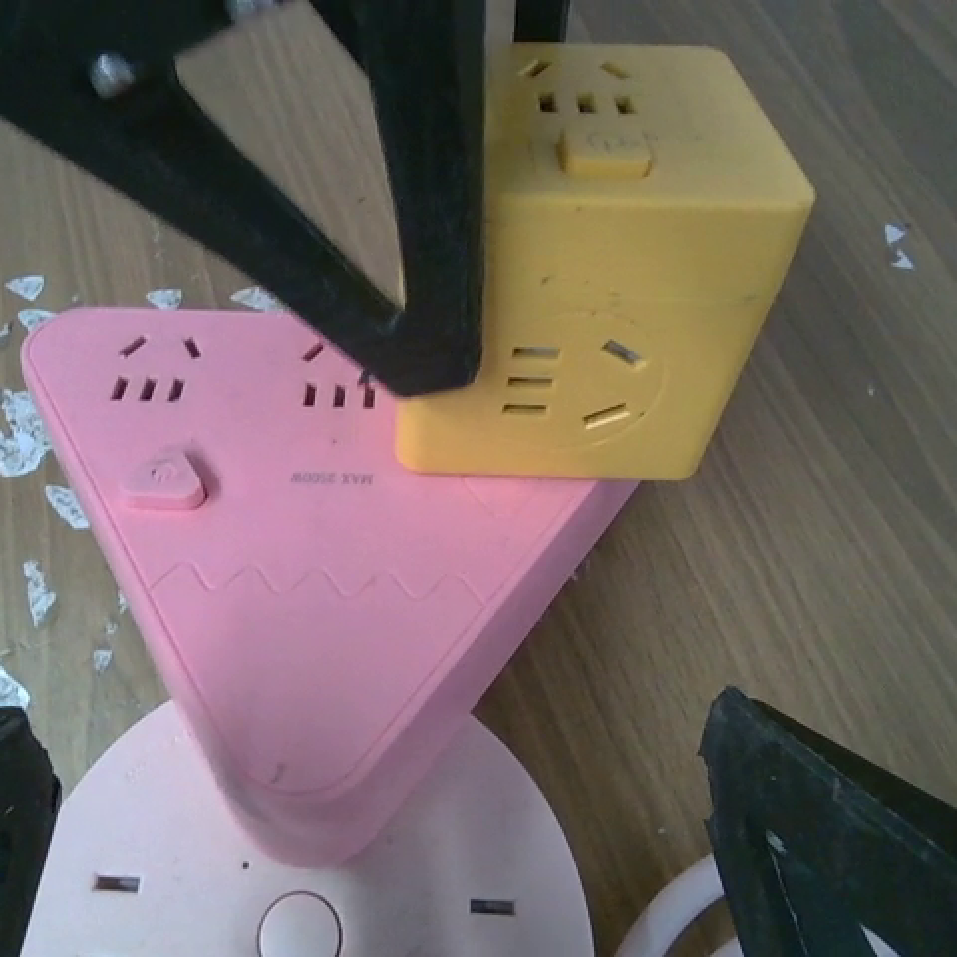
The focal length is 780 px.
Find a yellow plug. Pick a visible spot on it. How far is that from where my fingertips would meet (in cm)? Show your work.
Where the fingertips would meet: pixel (377, 749), depth ≈ 9.6 cm
Yellow plug: pixel (646, 198), depth ≈ 11.1 cm
Ahead = object depth − fingertip depth = 11.1 − 9.6 = 1.5 cm
Right of the fingertips ≈ 3.9 cm
Down from the fingertips ≈ -7.3 cm
Total distance = √(ahead² + right² + down²) = √(1.5² + 3.9² + (-7.3)²) = 8.4 cm
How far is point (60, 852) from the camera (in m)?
0.140
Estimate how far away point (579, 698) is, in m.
0.178
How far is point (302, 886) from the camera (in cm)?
13.6
